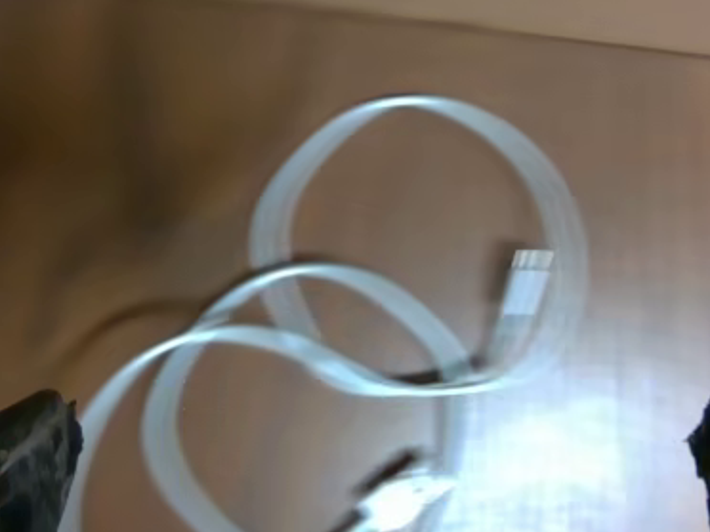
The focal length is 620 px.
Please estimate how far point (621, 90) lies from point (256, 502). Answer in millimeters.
198 millimeters.
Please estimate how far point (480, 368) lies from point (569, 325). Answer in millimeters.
38 millimeters.
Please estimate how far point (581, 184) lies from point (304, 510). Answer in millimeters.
152 millimeters.
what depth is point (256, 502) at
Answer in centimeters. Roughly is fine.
21 centimeters.
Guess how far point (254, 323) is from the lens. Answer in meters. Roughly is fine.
0.21 meters.
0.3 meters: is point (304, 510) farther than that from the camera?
No.
